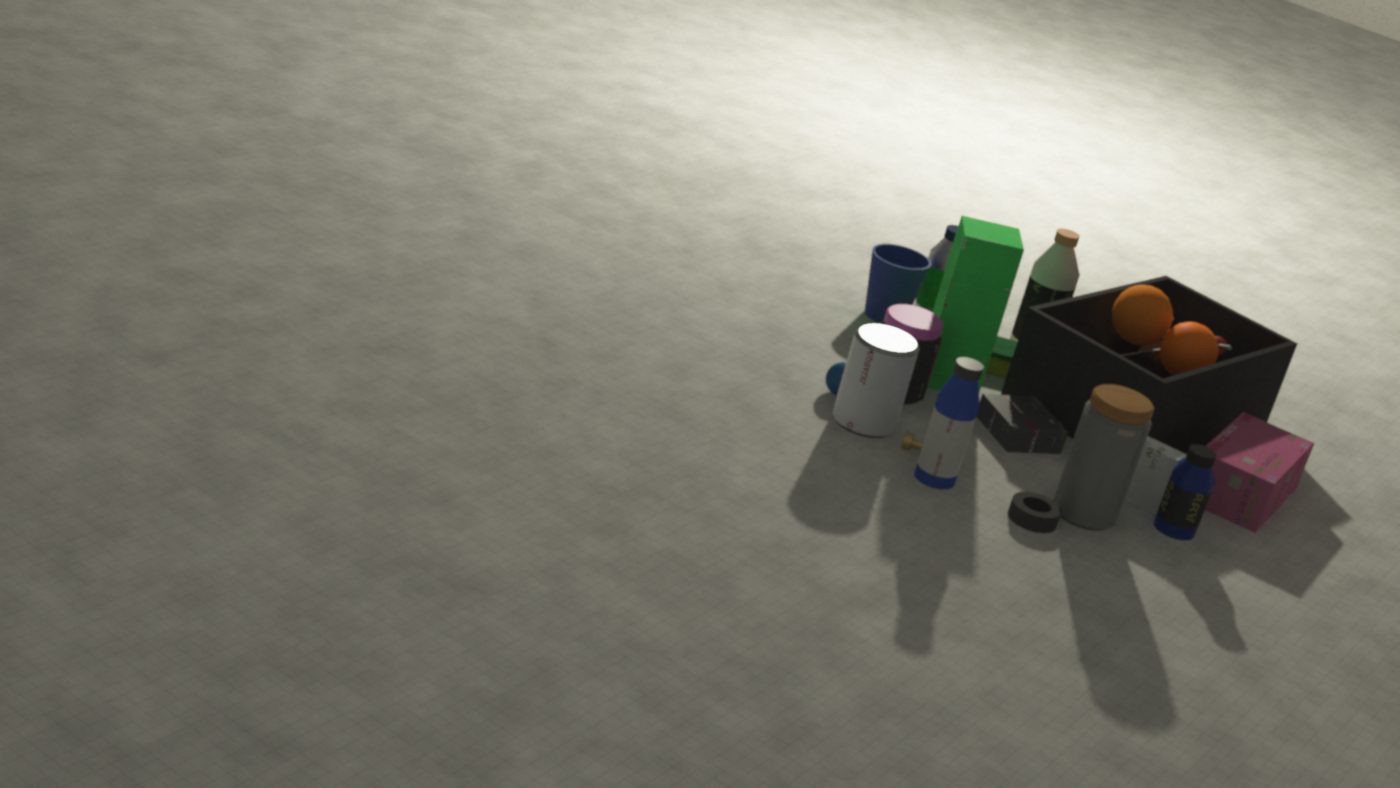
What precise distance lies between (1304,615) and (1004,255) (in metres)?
0.53

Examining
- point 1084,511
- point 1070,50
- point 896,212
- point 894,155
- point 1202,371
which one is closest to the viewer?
point 1084,511

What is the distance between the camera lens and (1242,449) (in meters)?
2.32

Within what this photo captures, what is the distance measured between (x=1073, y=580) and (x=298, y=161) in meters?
1.17

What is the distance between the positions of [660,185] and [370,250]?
0.55m

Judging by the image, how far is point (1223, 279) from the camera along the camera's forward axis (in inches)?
118.90

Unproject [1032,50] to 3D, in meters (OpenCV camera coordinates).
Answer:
(0.649, -0.670, 3.969)

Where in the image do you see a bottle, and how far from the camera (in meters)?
(950, 426), 2.173 meters

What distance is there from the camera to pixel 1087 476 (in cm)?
216.9

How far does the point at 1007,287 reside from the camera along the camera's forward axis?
2.38 meters

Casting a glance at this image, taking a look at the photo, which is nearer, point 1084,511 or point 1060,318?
point 1084,511

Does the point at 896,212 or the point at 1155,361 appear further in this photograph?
the point at 896,212

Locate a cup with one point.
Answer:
[893, 278]

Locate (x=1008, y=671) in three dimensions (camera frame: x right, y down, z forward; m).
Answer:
(0.289, 0.260, 1.905)

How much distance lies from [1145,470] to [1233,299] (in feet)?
2.57

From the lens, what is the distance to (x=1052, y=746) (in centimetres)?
180.8

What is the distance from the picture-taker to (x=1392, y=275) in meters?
3.21

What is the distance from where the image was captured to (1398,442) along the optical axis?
260.9cm

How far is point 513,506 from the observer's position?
6.478 feet
